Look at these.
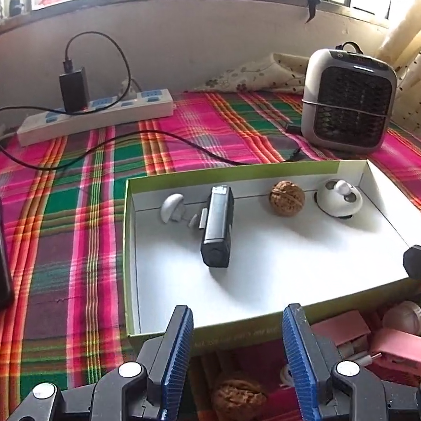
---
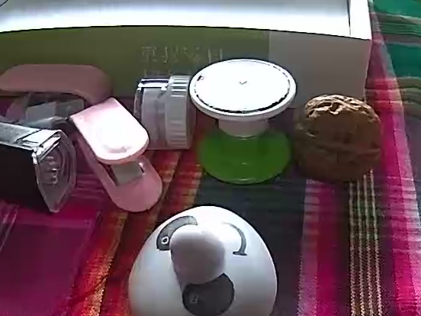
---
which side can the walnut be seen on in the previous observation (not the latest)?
Right.

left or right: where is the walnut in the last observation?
Right.

